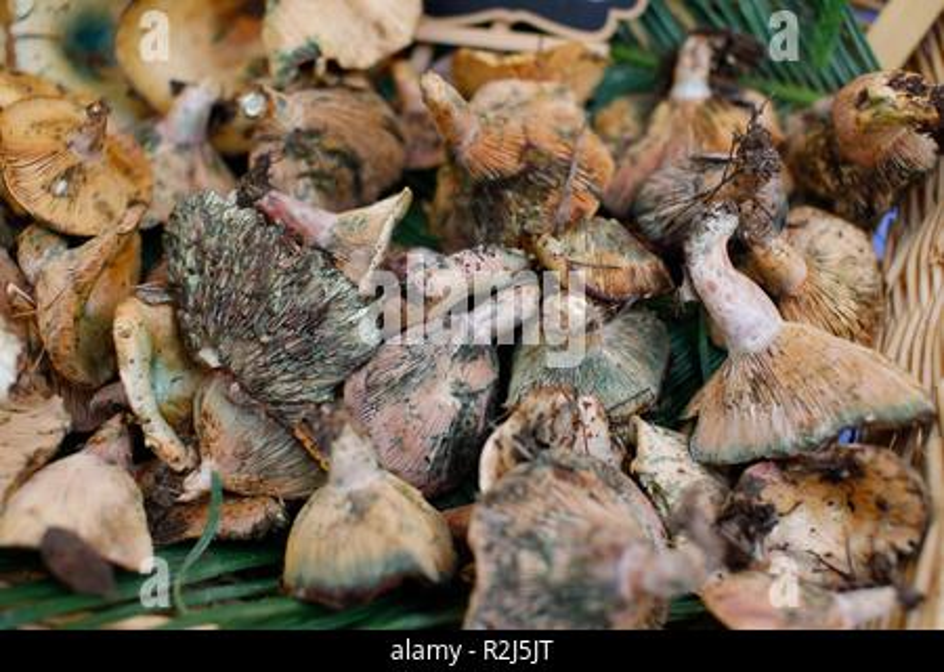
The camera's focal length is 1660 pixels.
Is the mushroom stem seen at (728,286) further away from the camera than the surface at (93,40)?

Nope.

Is the cracked mushroom cap seen at (265,305) less than 42 centimetres out from the lens?

Nope.

How much distance lies between the mushroom stem seen at (728,286) and the brown mushroom cap seen at (831,515), point to point (centimeters)? Reply in plain English.

I get 8.4 centimetres.

Tell me how far into the scene the brown mushroom cap seen at (831,515) sits, measured from the camera. In centimeters, please. Reply in plain English.

Estimated at 51.8 centimetres.

between the surface at (437,473) and the surface at (559,538) which is further from camera
Reply in plain English.

I think the surface at (437,473).

From the camera, how far is the mushroom seen at (781,370) (centimeters)? Reply in plain English.

Close to 53.7 centimetres.

